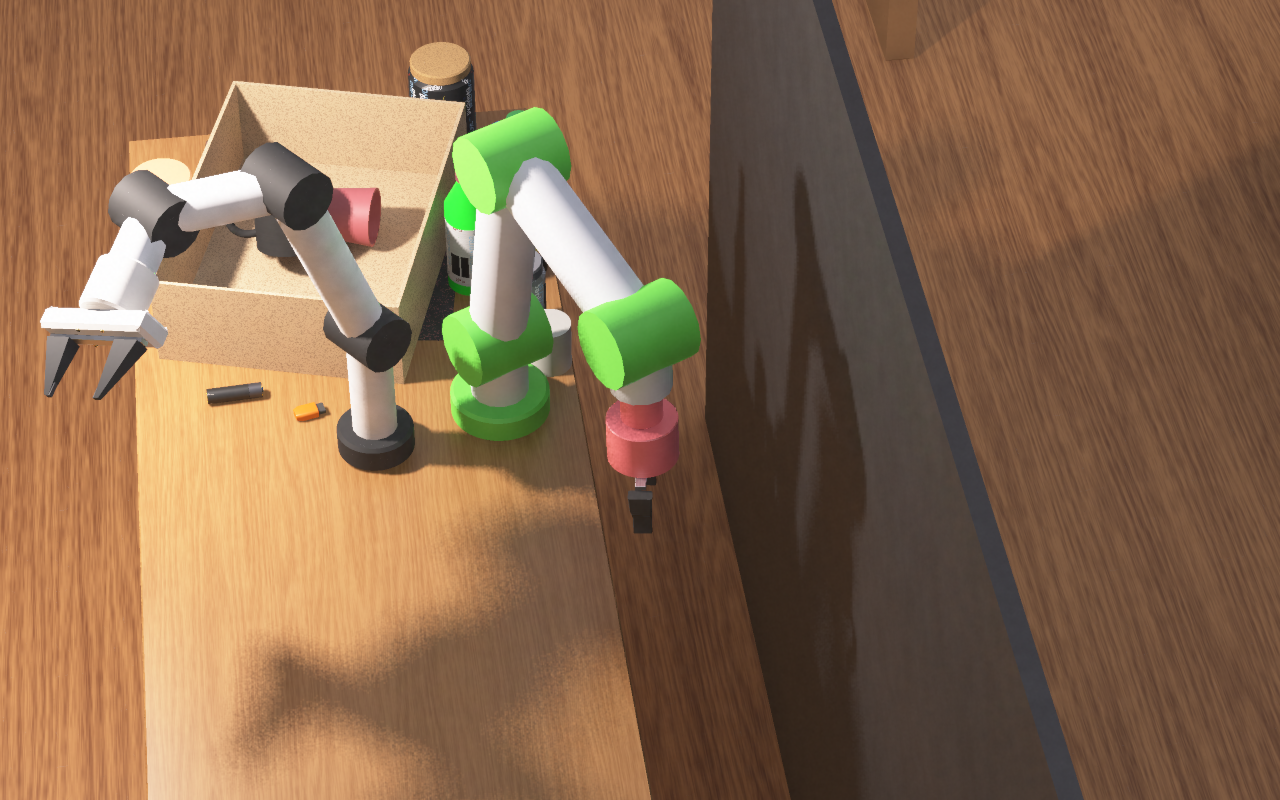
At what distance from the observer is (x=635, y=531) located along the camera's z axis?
3.39 metres

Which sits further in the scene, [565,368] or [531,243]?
[565,368]

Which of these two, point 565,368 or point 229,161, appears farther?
point 229,161

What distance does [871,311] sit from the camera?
3.09 metres

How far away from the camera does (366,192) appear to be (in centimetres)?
385.2

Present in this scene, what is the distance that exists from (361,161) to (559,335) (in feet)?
1.56

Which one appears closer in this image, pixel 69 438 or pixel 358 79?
pixel 69 438

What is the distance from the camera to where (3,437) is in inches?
177.77

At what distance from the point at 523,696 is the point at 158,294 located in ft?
2.32

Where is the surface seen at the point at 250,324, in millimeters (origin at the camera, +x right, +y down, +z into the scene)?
(-460, -89, 3677)

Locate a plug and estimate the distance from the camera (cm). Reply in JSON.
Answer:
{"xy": [308, 411], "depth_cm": 365.2}

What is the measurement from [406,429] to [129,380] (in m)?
1.12

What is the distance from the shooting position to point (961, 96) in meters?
5.12

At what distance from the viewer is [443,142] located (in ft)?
12.98

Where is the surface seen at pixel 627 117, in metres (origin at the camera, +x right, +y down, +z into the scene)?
(-0.020, -0.461, 5.077)

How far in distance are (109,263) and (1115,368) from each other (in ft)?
6.16

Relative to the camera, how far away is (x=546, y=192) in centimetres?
331.1

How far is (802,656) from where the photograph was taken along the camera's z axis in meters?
3.79
